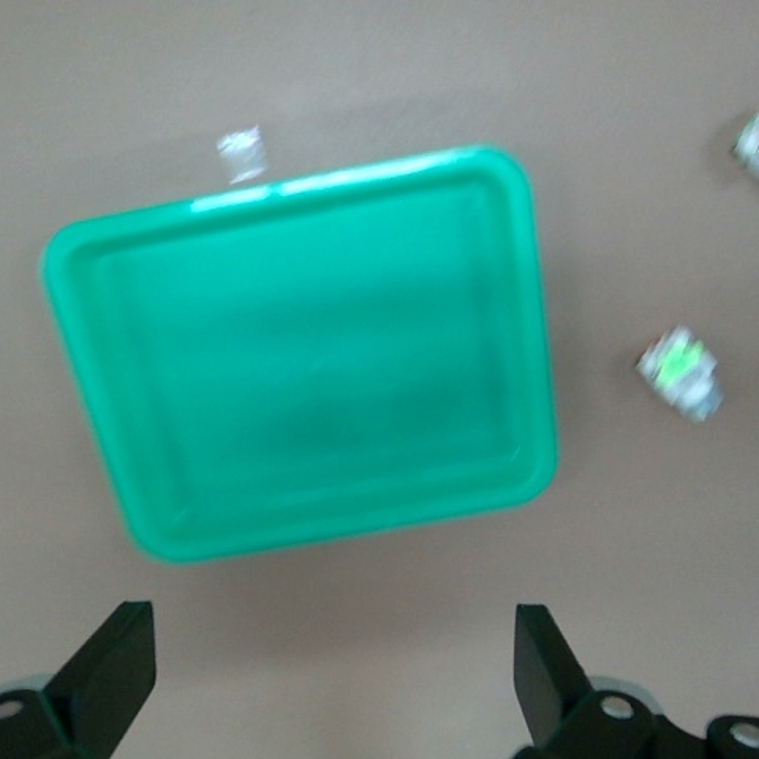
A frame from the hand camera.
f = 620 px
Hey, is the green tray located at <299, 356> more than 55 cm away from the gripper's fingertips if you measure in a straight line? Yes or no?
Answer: No
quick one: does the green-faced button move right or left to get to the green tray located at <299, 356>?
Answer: Left
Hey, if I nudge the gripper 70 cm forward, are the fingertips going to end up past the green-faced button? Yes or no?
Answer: Yes
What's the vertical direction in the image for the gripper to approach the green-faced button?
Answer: Up
